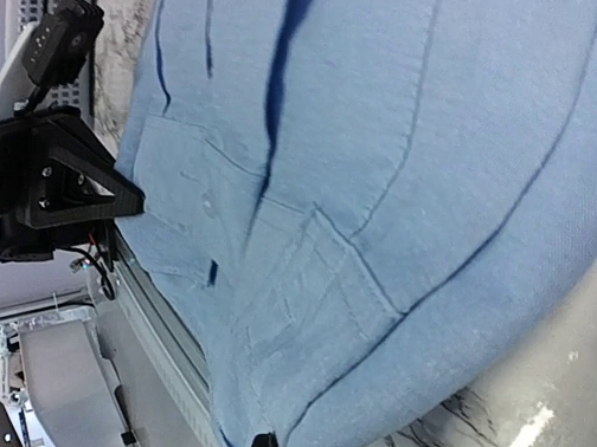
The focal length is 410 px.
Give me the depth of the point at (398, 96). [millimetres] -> That's 104 millimetres.
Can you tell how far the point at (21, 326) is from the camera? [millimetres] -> Maybe 667 millimetres.
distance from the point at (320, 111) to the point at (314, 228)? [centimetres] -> ~3.8 centimetres
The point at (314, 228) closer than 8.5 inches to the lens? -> yes
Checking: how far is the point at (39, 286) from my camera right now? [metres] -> Maybe 0.673 metres.
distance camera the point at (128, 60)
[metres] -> 0.307 metres from the camera.
